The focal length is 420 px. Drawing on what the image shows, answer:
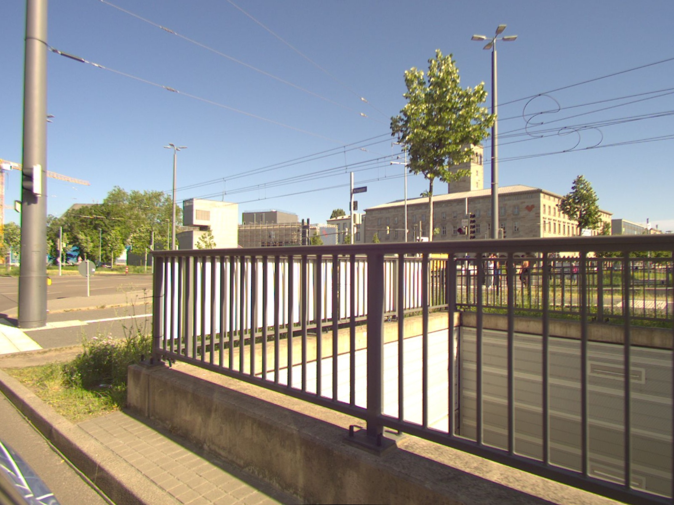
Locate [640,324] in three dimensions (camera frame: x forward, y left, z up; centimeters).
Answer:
(611, -446, -103)

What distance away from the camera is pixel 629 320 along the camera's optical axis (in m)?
6.97

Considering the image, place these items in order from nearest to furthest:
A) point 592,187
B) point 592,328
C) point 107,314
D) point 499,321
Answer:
1. point 592,328
2. point 499,321
3. point 107,314
4. point 592,187

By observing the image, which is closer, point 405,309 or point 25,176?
point 405,309

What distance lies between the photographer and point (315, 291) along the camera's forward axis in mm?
5215

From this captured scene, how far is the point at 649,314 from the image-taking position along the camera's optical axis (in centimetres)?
704

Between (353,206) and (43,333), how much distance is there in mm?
10461

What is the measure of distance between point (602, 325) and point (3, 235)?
2383 inches

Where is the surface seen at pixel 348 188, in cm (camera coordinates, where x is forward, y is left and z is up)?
(1572, -43, 234)

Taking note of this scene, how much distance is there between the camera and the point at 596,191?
68.7 ft

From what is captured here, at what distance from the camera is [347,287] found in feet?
18.7

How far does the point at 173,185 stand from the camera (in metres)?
48.6

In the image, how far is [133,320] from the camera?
9.72 meters

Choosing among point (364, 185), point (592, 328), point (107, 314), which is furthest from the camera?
point (364, 185)

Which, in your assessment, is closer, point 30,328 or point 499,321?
point 499,321

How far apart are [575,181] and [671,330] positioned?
59.3ft

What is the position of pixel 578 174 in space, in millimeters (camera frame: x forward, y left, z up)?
(21390, -12446, 3887)

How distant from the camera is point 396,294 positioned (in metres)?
6.60

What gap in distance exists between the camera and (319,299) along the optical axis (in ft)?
17.3

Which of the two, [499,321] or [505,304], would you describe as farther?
[505,304]

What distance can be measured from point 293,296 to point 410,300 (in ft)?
8.47

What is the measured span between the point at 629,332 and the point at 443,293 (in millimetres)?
2868

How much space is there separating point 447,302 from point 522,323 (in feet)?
4.31
